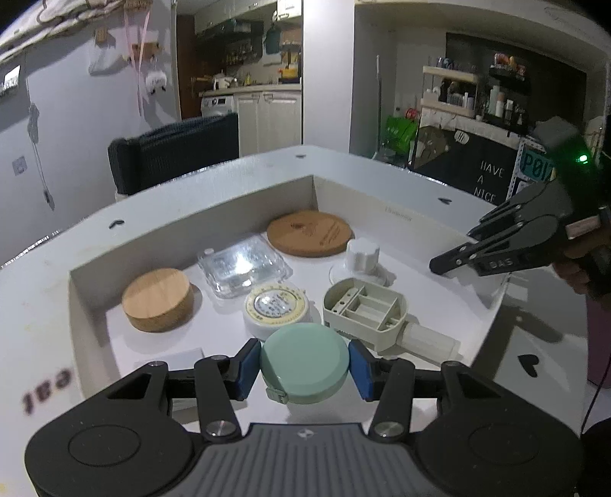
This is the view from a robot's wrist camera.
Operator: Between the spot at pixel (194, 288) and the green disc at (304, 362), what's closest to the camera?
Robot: The green disc at (304, 362).
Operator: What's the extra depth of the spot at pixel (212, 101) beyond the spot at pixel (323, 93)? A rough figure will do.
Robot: ~32 inches.
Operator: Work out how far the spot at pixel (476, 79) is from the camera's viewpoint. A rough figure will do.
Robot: ~39 inches.
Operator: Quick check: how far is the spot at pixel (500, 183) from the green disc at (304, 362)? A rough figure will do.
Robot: ~60 inches.
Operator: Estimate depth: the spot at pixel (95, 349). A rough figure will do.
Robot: ~7 inches.
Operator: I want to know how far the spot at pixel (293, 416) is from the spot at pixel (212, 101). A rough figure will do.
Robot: ~120 inches.
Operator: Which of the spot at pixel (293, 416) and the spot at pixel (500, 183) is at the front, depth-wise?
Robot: The spot at pixel (293, 416).
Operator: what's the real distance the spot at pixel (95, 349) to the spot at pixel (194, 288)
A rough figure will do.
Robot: ~4 inches.
